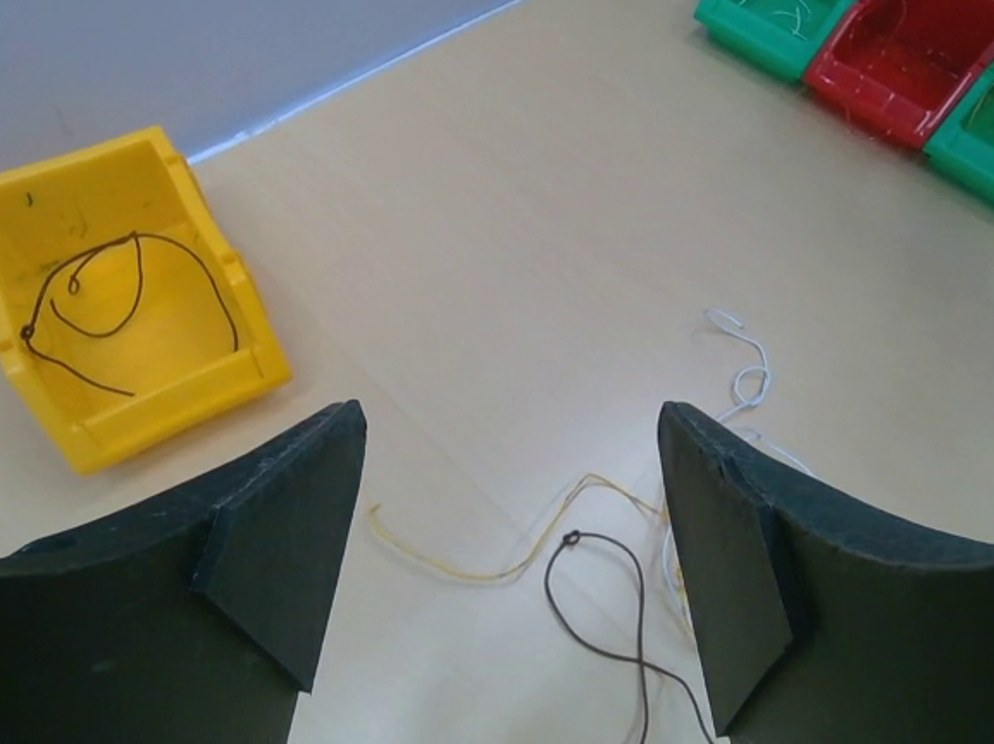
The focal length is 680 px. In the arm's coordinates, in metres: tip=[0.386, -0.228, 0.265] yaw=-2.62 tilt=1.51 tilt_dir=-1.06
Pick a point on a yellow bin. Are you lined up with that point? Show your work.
Yellow bin: at (131, 331)
Where the gripper would land, going straight down: (488, 644)
Error right in the picture ≈ -0.232 m
Error up in the picture ≈ 0.177 m
Picture right, in the arm's axes = (cos(yaw), sin(yaw)) = (cos(-2.62), sin(-2.62)) = (-0.867, -0.498)
Picture up, in the arm's axes = (-sin(yaw), cos(yaw)) = (0.498, -0.867)
Move = error right × picture right + error up × picture up = -0.232 × (-0.867, -0.498) + 0.177 × (0.498, -0.867) = (0.289, -0.038) m
Target = tip + move = (0.386, -0.228) + (0.289, -0.038) = (0.675, -0.266) m
Length of the move = √(0.289² + (-0.038)²) = 0.291 m
Lined up (within 0.02 m)? 0.291 ≥ 0.02, so no
